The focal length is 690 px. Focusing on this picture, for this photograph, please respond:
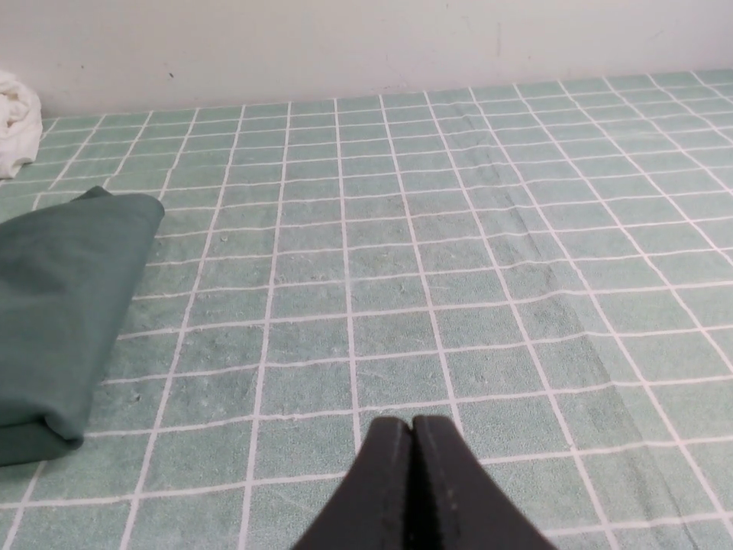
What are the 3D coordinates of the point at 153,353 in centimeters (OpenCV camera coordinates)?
(-11.8, 4.3, 38.7)

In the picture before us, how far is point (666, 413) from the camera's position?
32.2cm

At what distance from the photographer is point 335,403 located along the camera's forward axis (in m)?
0.345

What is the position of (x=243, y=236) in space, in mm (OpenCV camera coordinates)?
(-88, -27, 496)

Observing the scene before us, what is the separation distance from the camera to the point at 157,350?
15.35 inches

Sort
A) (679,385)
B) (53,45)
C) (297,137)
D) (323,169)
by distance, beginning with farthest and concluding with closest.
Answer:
(53,45) → (297,137) → (323,169) → (679,385)

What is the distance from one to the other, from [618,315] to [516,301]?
0.058 metres

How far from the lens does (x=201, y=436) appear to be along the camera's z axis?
331 mm

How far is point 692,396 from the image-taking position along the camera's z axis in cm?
33.2

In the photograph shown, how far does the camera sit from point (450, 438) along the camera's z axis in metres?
0.104

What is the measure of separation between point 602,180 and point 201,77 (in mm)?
431

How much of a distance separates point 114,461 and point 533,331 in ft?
0.737

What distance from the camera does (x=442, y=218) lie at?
50.3 centimetres

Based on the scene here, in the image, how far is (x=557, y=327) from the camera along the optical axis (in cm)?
38.5

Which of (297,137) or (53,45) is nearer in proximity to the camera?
(297,137)

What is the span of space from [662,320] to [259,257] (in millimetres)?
256

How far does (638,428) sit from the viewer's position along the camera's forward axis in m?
0.315

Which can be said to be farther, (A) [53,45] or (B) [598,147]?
(A) [53,45]

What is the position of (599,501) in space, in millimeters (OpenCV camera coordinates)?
(97, 94, 283)

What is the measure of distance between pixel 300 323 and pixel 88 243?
0.130m

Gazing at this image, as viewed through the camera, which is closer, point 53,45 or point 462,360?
point 462,360

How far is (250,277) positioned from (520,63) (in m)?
0.445

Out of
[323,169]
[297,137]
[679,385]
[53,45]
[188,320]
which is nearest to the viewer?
[679,385]
